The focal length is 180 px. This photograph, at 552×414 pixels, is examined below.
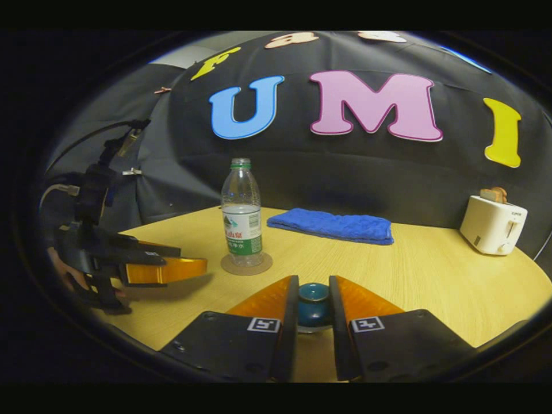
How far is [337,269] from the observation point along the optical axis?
0.873 feet

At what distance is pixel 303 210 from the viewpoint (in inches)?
23.00

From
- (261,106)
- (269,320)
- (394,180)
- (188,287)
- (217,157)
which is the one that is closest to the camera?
(269,320)

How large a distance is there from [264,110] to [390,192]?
509mm

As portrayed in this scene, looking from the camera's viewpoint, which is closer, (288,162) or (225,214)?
(225,214)

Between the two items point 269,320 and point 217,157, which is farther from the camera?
point 217,157

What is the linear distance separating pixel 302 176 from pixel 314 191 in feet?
0.23

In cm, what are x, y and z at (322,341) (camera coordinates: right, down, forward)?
(3.9, 15.8, 12.1)

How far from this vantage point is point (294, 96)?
435 millimetres

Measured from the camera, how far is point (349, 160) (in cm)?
45.5

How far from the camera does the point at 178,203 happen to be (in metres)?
0.78

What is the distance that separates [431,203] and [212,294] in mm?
613

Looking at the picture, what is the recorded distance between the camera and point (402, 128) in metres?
0.33

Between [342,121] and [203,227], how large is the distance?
537mm

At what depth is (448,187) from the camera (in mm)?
318

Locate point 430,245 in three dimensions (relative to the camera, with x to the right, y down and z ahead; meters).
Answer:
(0.381, 0.104, 0.291)

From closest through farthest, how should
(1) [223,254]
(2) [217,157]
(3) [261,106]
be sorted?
1. (1) [223,254]
2. (3) [261,106]
3. (2) [217,157]

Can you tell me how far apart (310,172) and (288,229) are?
0.21m

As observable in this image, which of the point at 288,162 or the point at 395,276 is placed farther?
the point at 288,162

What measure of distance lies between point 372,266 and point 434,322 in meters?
0.26

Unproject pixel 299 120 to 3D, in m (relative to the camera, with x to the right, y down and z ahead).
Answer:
(0.055, -0.305, 0.468)

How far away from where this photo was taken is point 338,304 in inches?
3.35

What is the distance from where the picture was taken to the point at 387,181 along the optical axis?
0.42 meters
